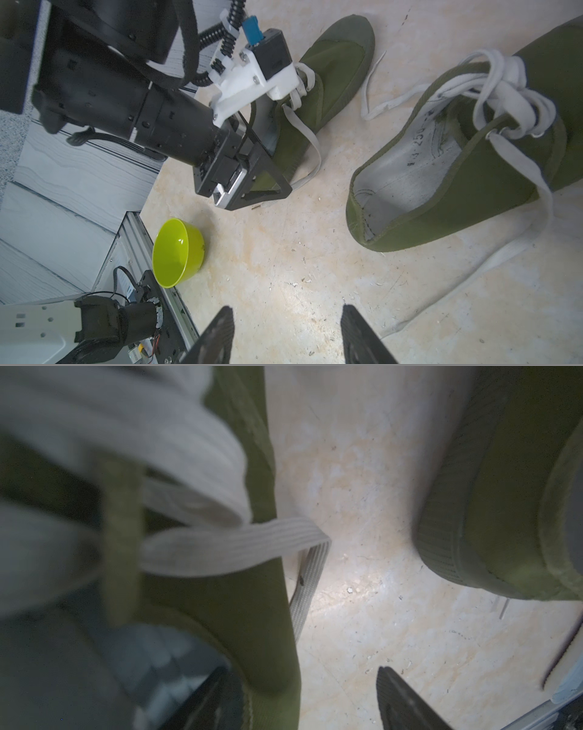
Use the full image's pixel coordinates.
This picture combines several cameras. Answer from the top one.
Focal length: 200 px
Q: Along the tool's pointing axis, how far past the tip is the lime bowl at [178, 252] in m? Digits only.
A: 0.249
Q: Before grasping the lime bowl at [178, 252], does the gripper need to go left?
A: Yes.
